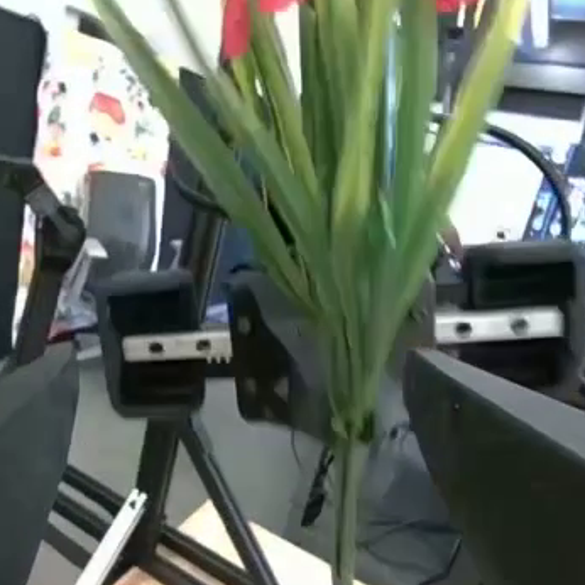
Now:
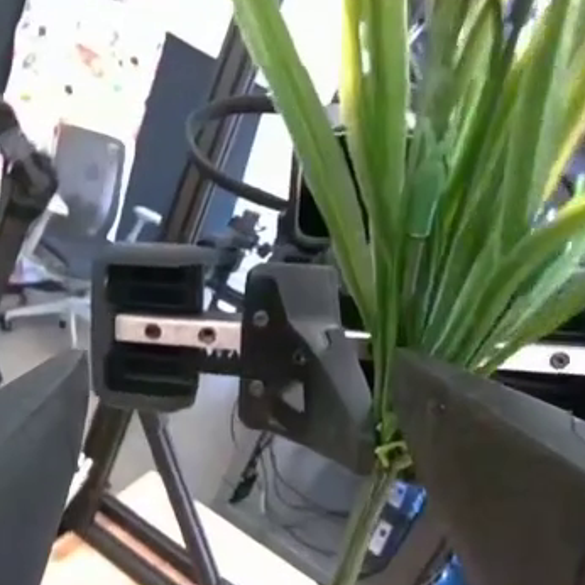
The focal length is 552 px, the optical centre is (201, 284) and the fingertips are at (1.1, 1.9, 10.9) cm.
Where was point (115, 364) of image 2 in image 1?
[128, 382]
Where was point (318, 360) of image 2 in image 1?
[289, 353]
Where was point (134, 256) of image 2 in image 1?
[130, 286]
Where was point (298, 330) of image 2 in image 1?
[273, 330]
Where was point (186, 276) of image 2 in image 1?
[180, 297]
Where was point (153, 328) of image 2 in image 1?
[156, 346]
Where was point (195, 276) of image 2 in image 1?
[187, 296]
